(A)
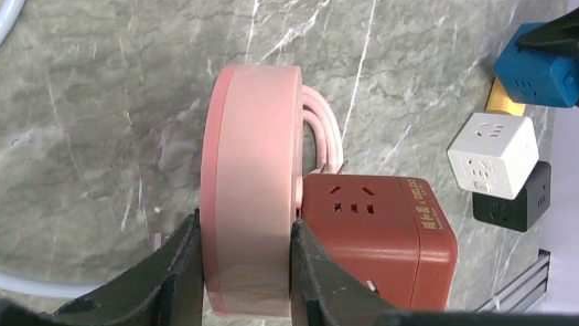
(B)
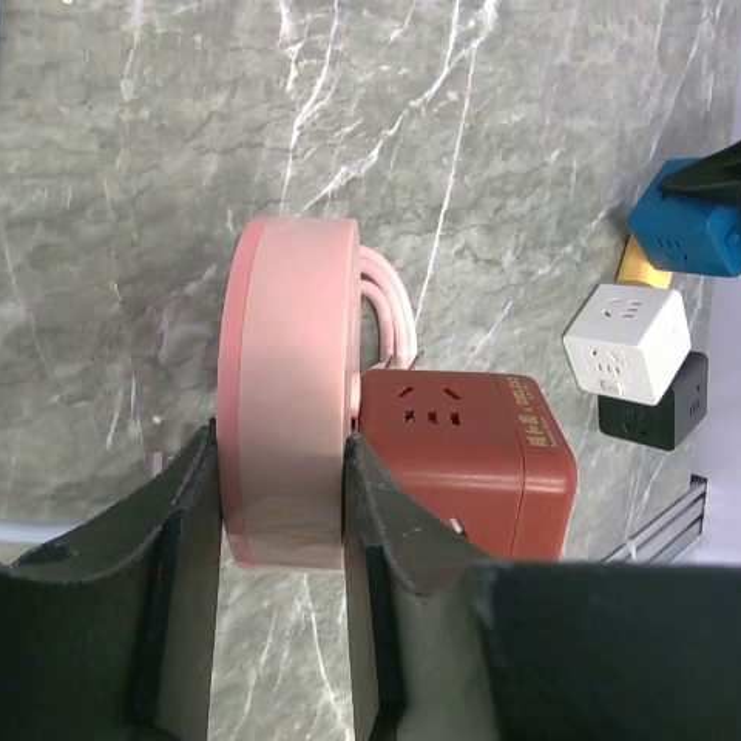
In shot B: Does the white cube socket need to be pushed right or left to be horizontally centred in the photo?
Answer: left
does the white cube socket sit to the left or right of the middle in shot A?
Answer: right
